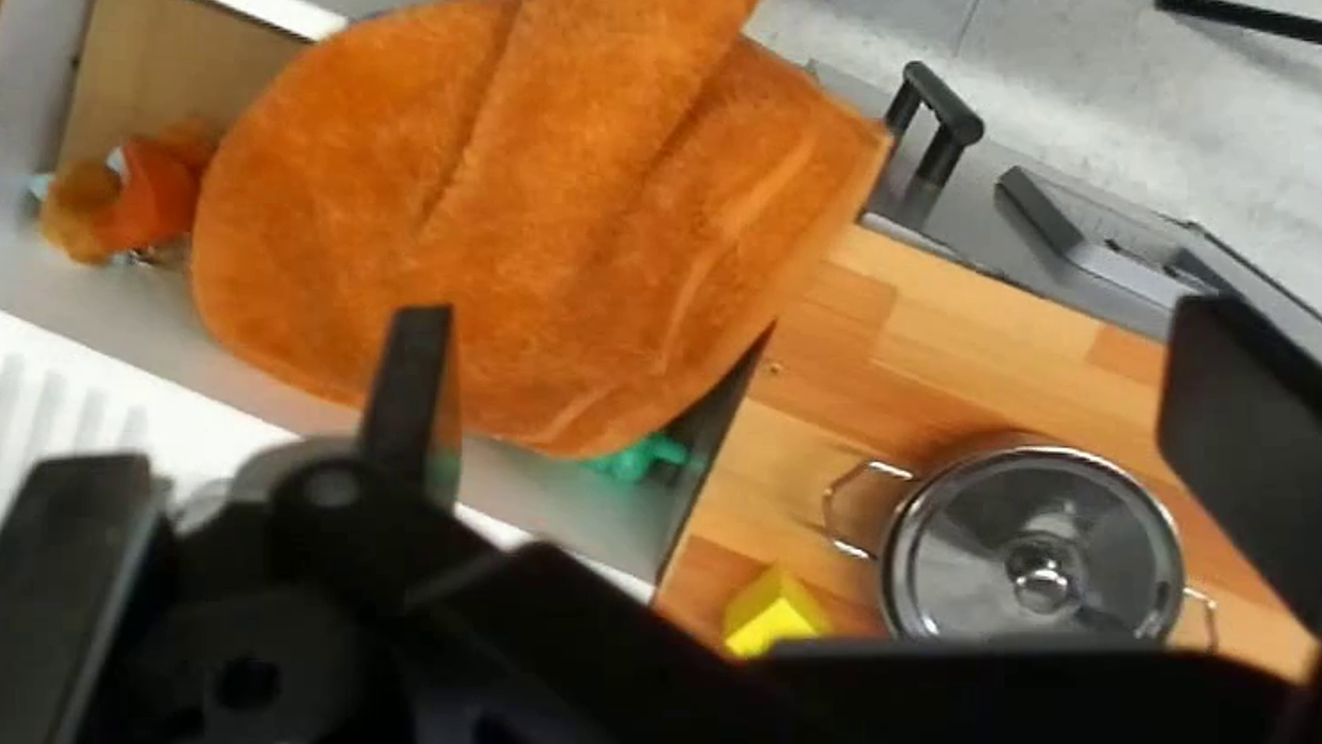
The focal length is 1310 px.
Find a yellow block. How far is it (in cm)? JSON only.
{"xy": [775, 612], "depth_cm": 49.7}
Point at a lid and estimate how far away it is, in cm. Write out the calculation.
Location: (1037, 550)
Edges: (889, 544), (1176, 544)
Apparent size = 1176 - 889 = 287 px
True size ≈ 10.5 cm
Distance = focal length · true size / apparent size = 1310 · 10.5 / 287 = 47.9 cm
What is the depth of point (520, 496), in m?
0.546
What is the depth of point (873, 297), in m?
0.490
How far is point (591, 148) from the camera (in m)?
0.464
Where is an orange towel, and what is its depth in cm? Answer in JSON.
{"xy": [545, 157], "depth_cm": 46.1}
